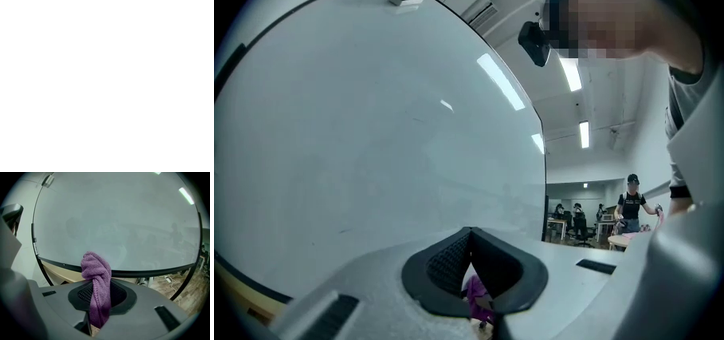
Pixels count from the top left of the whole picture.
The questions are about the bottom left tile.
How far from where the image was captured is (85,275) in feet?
0.31

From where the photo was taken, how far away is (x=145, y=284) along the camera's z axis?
2.099 ft

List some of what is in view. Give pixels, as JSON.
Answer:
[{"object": "cloth", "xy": [96, 270]}]

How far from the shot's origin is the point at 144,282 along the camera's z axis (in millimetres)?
649

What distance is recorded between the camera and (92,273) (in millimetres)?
90
